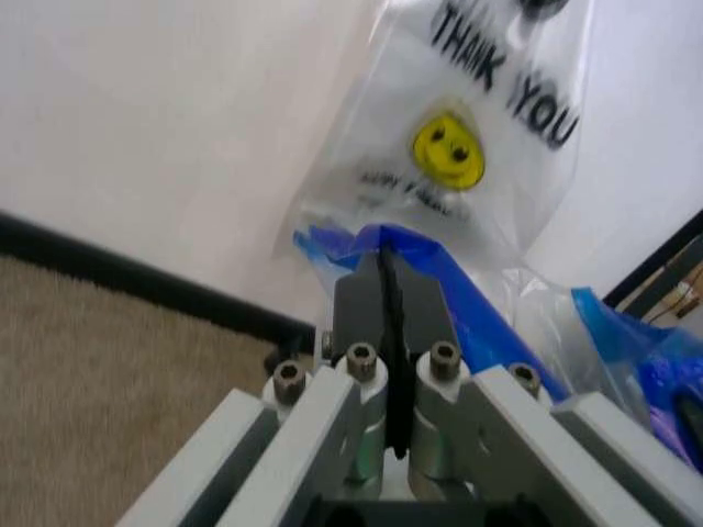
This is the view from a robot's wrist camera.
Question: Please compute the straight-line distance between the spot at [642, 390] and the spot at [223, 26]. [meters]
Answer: 0.405 m

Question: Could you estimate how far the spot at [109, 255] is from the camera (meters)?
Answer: 0.466 m

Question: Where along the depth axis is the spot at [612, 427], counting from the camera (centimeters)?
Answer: 6.6 cm

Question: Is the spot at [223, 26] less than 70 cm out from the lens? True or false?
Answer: true

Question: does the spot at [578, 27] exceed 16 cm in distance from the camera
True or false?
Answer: true

